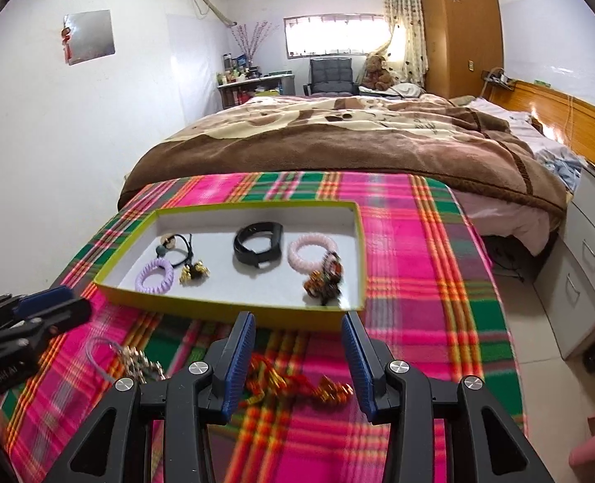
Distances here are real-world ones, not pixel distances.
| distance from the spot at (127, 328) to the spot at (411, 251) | 12 inches |
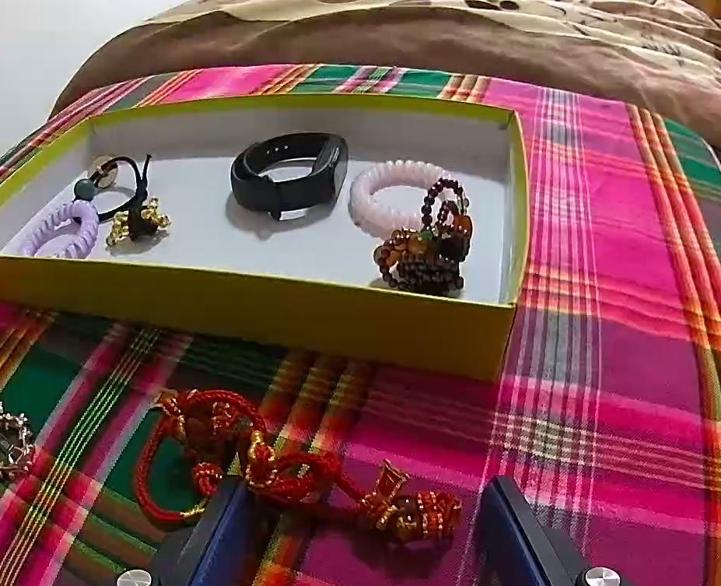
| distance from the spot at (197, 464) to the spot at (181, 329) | 2 inches |
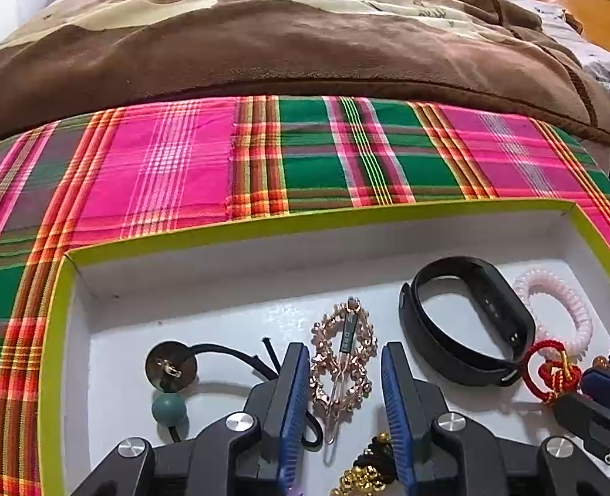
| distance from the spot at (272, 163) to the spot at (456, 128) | 6 inches |
